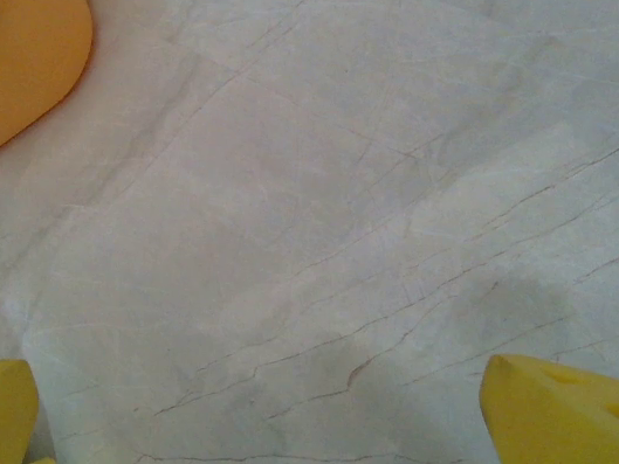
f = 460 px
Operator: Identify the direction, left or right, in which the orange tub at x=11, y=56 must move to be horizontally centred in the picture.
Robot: right
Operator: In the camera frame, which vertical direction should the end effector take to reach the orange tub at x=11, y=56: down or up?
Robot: up
